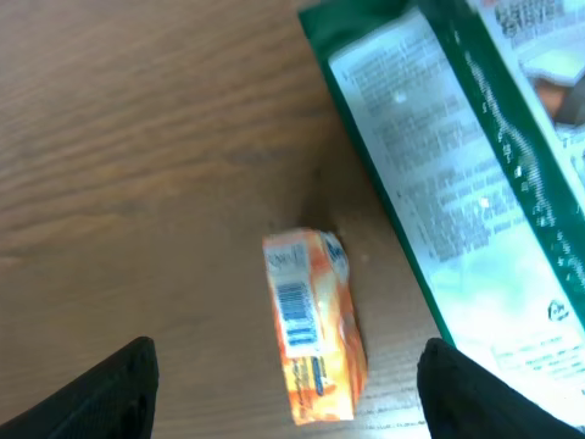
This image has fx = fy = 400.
Q: lateral delta fingertips to the orange Kleenex tissue pack
A: 1.0 cm to the right.
Q: how far forward along the approach axis is the orange Kleenex tissue pack relative to the finger tips
A: Approximately 6.1 cm.
